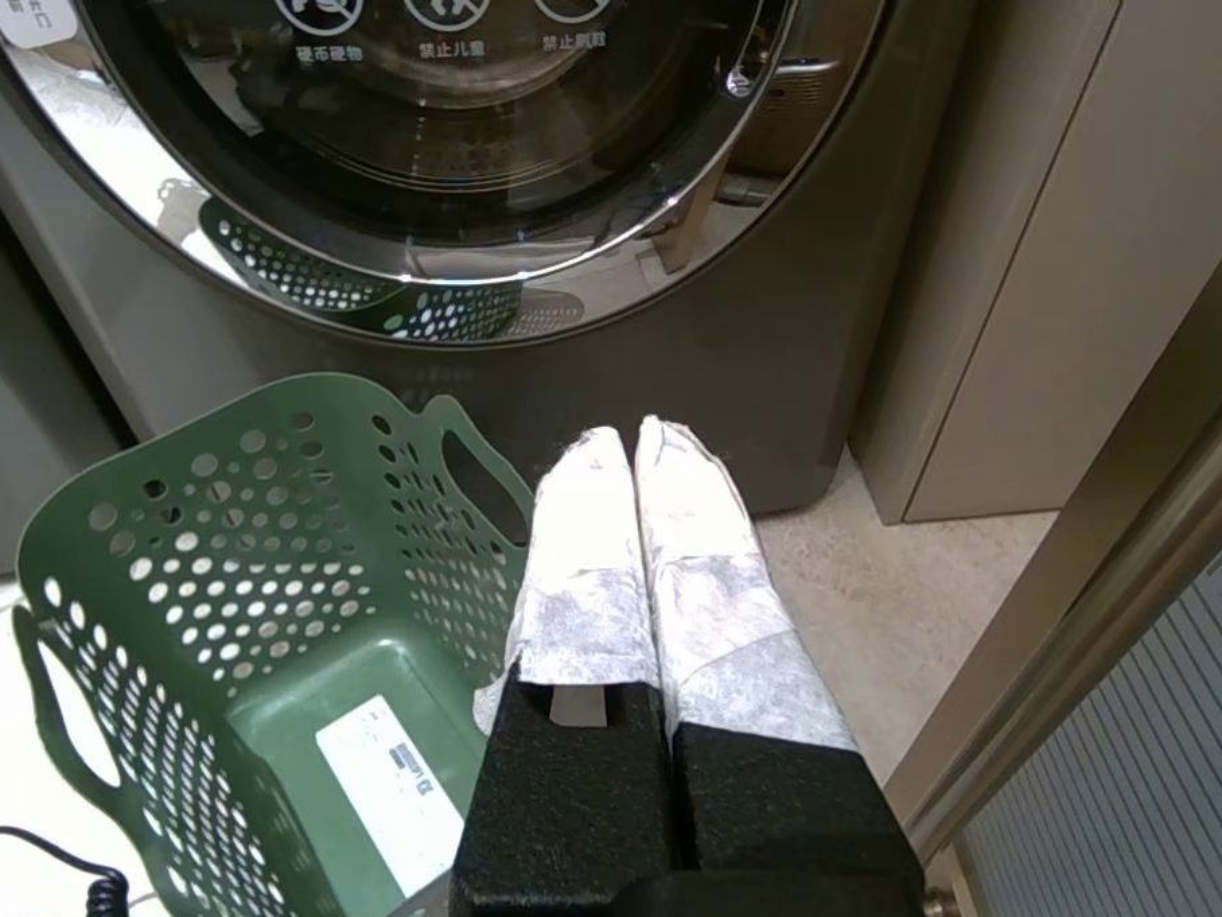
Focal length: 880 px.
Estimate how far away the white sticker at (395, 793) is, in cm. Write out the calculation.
True size: about 6.8 cm
Endpoints: (359, 816), (432, 772)
Size in pixels = sqrt((432 - 359)^2 + (816 - 772)^2) = 85 px
Distance from the camera = focal length * true size / size in pixels = 880 * 6.8 / 85 = 70.4 cm
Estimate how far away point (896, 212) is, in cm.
61.9
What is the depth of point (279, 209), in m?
0.568
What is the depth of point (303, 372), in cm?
68.7
